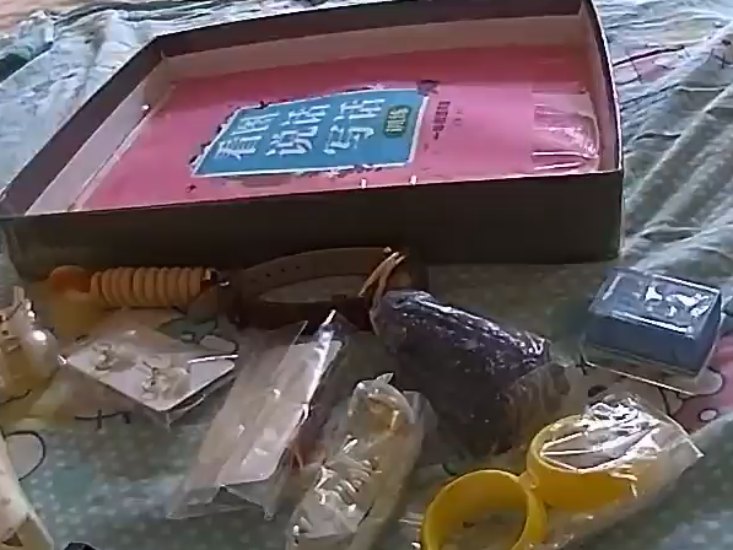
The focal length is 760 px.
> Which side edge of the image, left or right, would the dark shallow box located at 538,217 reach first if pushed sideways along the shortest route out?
right
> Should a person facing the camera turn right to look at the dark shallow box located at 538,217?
no
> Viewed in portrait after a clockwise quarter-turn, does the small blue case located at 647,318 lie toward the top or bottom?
bottom
